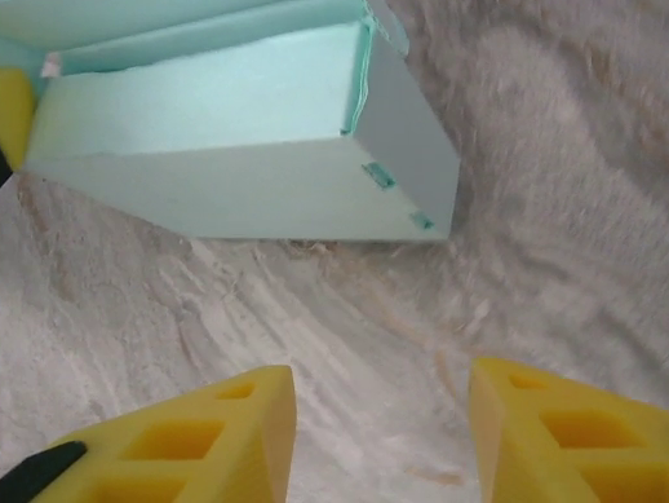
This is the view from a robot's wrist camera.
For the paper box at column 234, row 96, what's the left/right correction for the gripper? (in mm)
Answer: left by 45 mm
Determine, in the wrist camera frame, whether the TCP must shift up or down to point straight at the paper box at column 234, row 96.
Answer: up
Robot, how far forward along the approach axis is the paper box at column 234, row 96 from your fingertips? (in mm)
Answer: 88 mm
